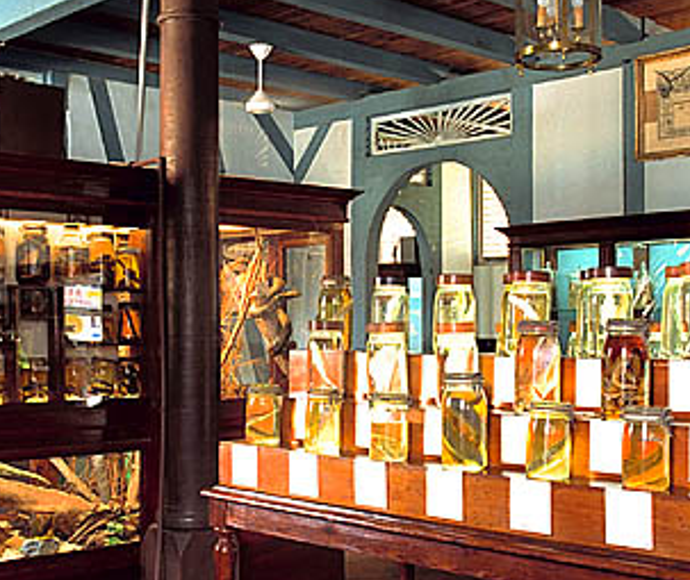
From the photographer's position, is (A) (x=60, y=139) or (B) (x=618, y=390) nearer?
(B) (x=618, y=390)

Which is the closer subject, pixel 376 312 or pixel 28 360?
pixel 376 312

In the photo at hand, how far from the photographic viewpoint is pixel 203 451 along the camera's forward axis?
445 cm

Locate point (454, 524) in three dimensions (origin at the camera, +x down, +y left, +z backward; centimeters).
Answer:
(56, -26, -274)

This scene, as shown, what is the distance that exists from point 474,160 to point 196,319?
4.64 meters

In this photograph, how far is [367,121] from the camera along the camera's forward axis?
31.3ft

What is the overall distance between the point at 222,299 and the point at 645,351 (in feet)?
8.18

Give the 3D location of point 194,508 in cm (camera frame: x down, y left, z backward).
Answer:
(85, 58, -443)

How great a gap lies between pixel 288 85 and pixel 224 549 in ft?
19.6

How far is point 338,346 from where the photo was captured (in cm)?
334

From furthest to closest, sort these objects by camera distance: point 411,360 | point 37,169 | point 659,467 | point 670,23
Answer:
point 670,23 > point 37,169 > point 411,360 > point 659,467

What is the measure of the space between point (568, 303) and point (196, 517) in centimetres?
377

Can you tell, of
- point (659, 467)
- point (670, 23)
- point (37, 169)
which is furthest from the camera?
point (670, 23)

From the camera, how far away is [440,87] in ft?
29.1

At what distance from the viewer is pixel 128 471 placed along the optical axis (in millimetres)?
4508

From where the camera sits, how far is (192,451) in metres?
4.44

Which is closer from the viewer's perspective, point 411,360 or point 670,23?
point 411,360

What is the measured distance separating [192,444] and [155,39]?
366cm

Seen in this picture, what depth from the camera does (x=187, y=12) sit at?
175 inches

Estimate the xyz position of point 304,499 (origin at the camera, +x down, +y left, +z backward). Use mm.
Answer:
(569, 112, -3112)

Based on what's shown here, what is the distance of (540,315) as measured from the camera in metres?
2.99

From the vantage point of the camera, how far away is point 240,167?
387 inches

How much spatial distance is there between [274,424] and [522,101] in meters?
5.50
